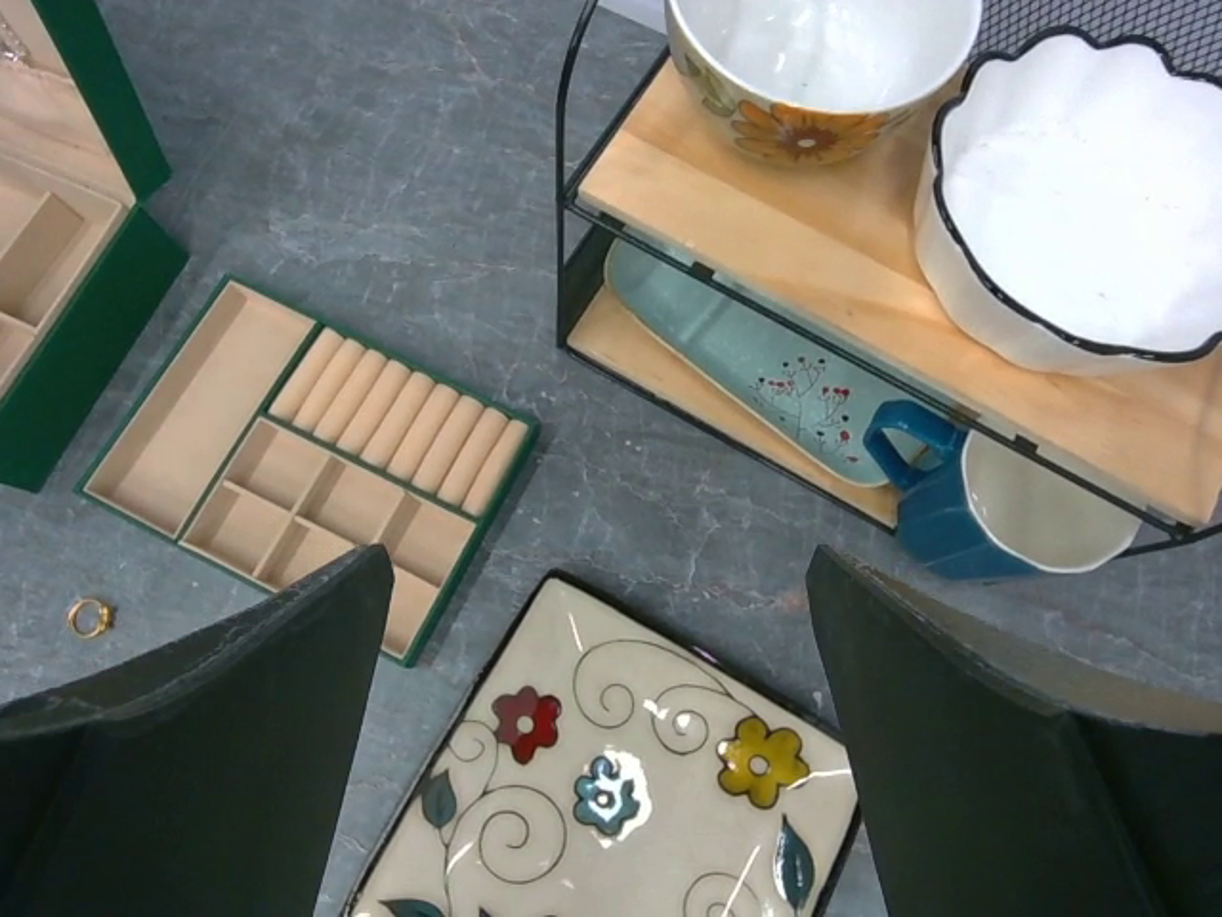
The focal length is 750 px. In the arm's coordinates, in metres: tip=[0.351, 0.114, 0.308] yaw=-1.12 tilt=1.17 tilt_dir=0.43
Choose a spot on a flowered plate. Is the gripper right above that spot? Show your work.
Flowered plate: pixel (631, 765)
Spot straight below the gripper: (580, 648)
Gap right in the image ≈ 0.028 m
Gap up in the image ≈ -0.061 m
Image right, in the arm's axes = (cos(yaw), sin(yaw)) = (cos(-1.12), sin(-1.12)) = (0.436, -0.900)
Image up, in the arm's axes = (-sin(yaw), cos(yaw)) = (0.900, 0.436)
Move = gap right · image right + gap up · image up = 0.028 · (0.436, -0.900) + (-0.061) · (0.900, 0.436) = (-0.043, -0.052) m
Goal = tip + move = (0.351, 0.114) + (-0.043, -0.052) = (0.308, 0.062) m
Length of the move = √((-0.043)² + (-0.052)²) = 0.067 m
Lined up (within 0.02 m)? 0.067 ≥ 0.02, so no
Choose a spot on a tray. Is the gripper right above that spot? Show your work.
Tray: pixel (189, 392)
Spot straight below the gripper: (580, 648)
Gap right in the image ≈ -0.236 m
Gap up in the image ≈ 0.152 m
Image right, in the arm's axes = (cos(yaw), sin(yaw)) = (cos(-1.12), sin(-1.12)) = (0.436, -0.900)
Image up, in the arm's axes = (-sin(yaw), cos(yaw)) = (0.900, 0.436)
Move = gap right · image right + gap up · image up = -0.236 · (0.436, -0.900) + 0.152 · (0.900, 0.436) = (0.034, 0.279) m
Goal = tip + move = (0.351, 0.114) + (0.034, 0.279) = (0.385, 0.393) m
Length of the move = √(0.034² + 0.279²) = 0.281 m
Lined up (within 0.02 m)? 0.281 ≥ 0.02, so no
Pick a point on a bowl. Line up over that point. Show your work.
Bowl: pixel (812, 58)
Spot straight below the gripper: (580, 648)
Gap right in the image ≈ 0.098 m
Gap up in the image ≈ 0.236 m
Image right, in the arm's axes = (cos(yaw), sin(yaw)) = (cos(-1.12), sin(-1.12)) = (0.436, -0.900)
Image up, in the arm's axes = (-sin(yaw), cos(yaw)) = (0.900, 0.436)
Move = gap right · image right + gap up · image up = 0.098 · (0.436, -0.900) + 0.236 · (0.900, 0.436) = (0.255, 0.015) m
Goal = tip + move = (0.351, 0.114) + (0.255, 0.015) = (0.606, 0.129) m
Length of the move = √(0.255² + 0.015²) = 0.255 m
Lined up before moving (within 0.02 m)? 0.255 ≥ 0.02, so no
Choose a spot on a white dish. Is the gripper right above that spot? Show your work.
White dish: pixel (1089, 190)
Spot straight below the gripper: (580, 648)
Gap right in the image ≈ 0.213 m
Gap up in the image ≈ 0.176 m
Image right, in the arm's axes = (cos(yaw), sin(yaw)) = (cos(-1.12), sin(-1.12)) = (0.436, -0.900)
Image up, in the arm's axes = (-sin(yaw), cos(yaw)) = (0.900, 0.436)
Move = gap right · image right + gap up · image up = 0.213 · (0.436, -0.900) + 0.176 · (0.900, 0.436) = (0.251, -0.115) m
Goal = tip + move = (0.351, 0.114) + (0.251, -0.115) = (0.602, -0.001) m
Length of the move = √(0.251² + (-0.115)²) = 0.276 m
Lined up (within 0.02 m)? 0.276 ≥ 0.02, so no
